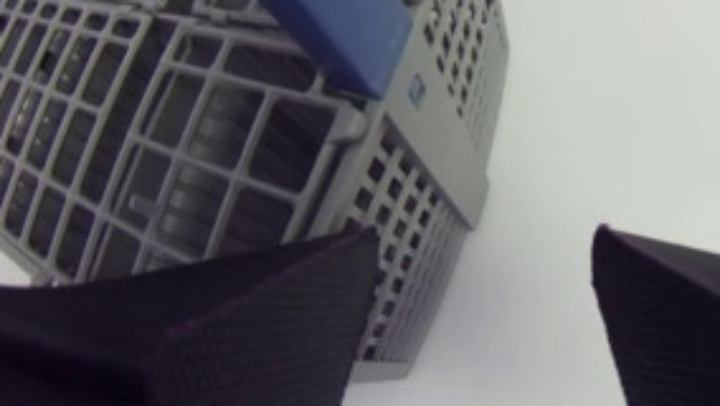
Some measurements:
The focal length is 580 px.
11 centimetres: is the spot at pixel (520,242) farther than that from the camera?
Yes
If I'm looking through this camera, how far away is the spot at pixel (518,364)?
The spot at pixel (518,364) is at a depth of 19.8 centimetres.
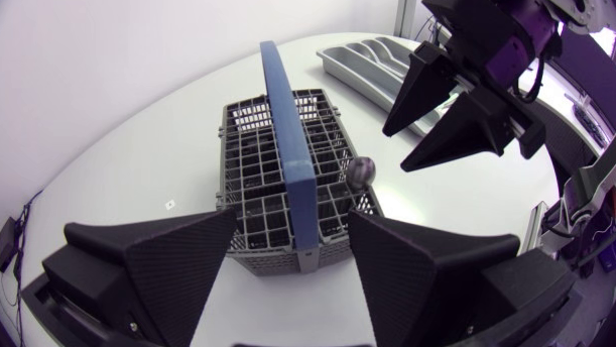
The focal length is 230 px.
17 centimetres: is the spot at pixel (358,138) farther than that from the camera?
Yes
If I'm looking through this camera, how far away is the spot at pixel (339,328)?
The spot at pixel (339,328) is at a depth of 23.8 centimetres.
